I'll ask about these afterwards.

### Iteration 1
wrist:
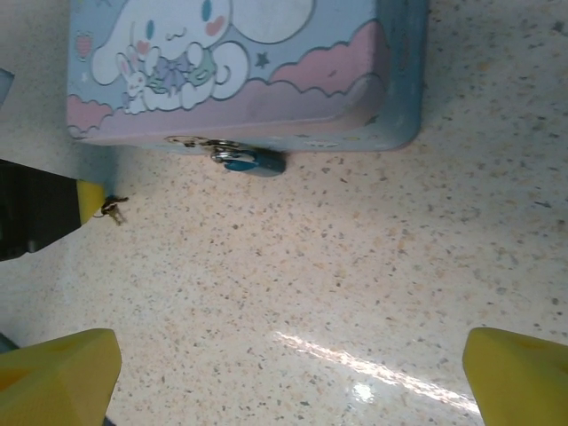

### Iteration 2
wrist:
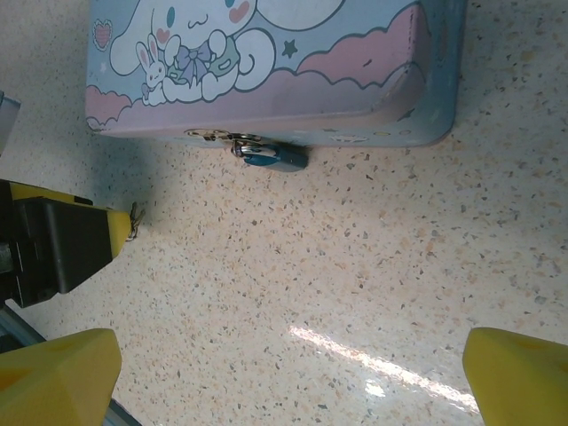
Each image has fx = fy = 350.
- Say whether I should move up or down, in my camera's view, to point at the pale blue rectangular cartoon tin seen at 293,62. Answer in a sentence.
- Move up in the image.
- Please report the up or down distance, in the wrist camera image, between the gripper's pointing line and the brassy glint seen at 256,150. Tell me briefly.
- 2.7 centimeters up relative to the gripper axis.
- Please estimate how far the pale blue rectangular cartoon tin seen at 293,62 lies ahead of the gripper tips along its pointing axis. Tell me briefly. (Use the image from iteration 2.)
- Close to 5.0 centimeters.
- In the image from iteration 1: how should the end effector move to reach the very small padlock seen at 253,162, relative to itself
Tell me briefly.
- Approximately 1.8 centimeters left, 1.7 centimeters up and 10.6 centimeters forward.
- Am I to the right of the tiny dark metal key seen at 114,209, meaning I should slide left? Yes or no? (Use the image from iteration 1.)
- Yes
